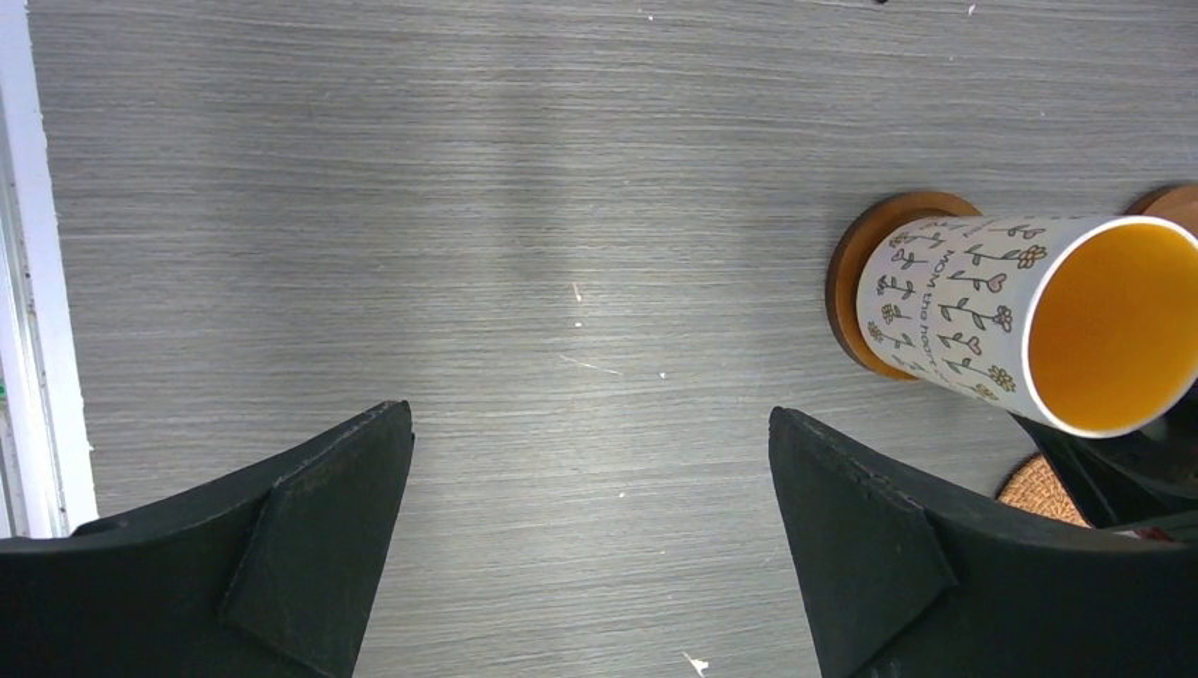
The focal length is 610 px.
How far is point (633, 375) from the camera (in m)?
0.340
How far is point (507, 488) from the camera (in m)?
0.339
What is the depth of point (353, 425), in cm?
12.3
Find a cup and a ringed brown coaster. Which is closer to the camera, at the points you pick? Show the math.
Cup: pixel (1024, 310), depth ≈ 22.6 cm
Ringed brown coaster: pixel (904, 208), depth ≈ 33.8 cm
Comparison: 22.6 < 33.8
Closer to the camera: cup
